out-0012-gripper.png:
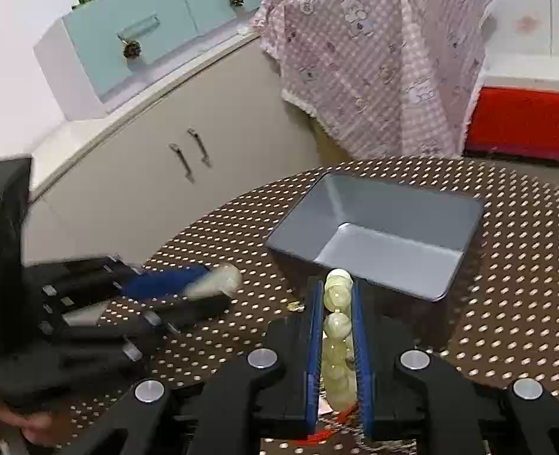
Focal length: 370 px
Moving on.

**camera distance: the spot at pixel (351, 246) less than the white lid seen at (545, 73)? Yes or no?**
yes

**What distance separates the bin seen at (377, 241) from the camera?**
31.9 cm

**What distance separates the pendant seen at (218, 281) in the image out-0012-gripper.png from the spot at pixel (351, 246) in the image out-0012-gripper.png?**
14.4 cm

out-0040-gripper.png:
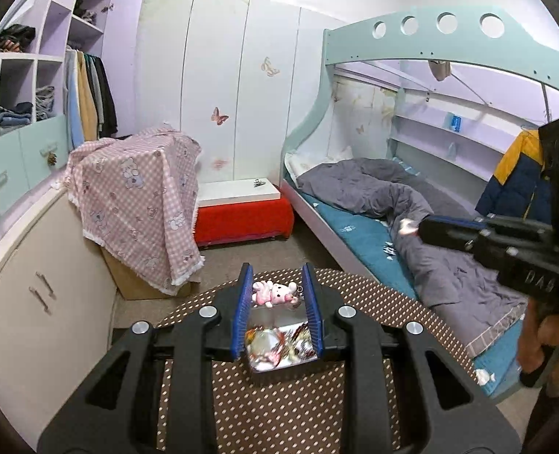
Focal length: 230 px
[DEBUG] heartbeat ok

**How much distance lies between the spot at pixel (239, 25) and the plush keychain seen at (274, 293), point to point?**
168.3 cm

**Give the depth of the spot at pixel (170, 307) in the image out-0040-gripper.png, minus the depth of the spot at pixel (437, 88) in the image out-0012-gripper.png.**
22.3 cm

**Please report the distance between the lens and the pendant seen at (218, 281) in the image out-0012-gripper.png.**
22.6 cm

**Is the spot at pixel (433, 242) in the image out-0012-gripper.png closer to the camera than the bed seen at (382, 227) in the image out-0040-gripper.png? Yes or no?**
yes

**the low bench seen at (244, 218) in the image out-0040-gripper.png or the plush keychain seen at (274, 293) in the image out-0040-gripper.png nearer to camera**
the plush keychain

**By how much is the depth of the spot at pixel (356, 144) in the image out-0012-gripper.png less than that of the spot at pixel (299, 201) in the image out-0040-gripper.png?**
35.6 cm

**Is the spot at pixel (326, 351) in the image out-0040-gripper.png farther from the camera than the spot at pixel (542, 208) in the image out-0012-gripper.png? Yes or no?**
no

